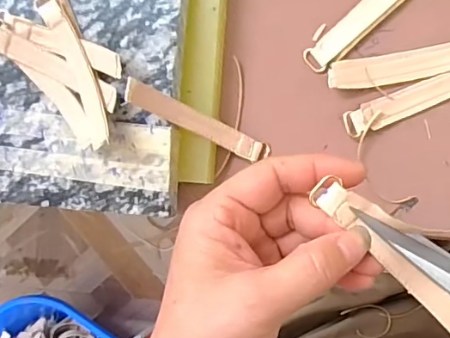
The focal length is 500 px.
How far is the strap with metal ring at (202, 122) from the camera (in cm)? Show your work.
Endpoints: (125, 89), (265, 156)
Real size ≈ 9.5 cm
Size in the image = √((265 − 125)² + (156 − 89)²) = 155 px
Depth = focal length × real size / size in the image = 500 × 9.5 / 155 = 30.6 cm
